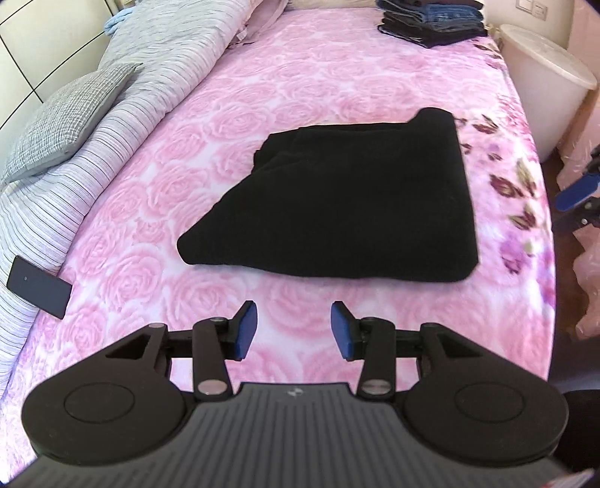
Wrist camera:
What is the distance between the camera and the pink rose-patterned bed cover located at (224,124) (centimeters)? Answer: Depth: 55.3 cm.
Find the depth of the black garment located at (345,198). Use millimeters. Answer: Estimated at 358 mm.
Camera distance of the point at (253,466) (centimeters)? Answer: 3.6 cm, roughly.
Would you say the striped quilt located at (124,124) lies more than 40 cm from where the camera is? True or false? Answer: true
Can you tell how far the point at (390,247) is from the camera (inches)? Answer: Depth: 12.4 in.
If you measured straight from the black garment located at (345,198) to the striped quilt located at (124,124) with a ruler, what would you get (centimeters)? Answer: 53.0 cm
